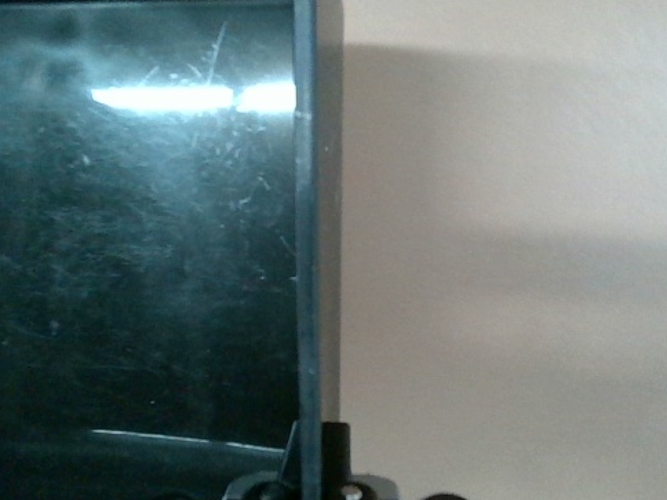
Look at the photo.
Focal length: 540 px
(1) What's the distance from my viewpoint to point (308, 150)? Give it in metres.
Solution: around 0.100 metres
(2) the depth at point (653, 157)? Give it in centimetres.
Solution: around 24.1 centimetres
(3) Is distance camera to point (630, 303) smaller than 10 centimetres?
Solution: no
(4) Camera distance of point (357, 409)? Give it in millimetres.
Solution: around 277 millimetres
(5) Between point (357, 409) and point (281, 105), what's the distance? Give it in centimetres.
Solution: around 16.2 centimetres
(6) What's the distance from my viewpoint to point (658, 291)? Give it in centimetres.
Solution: around 25.3 centimetres
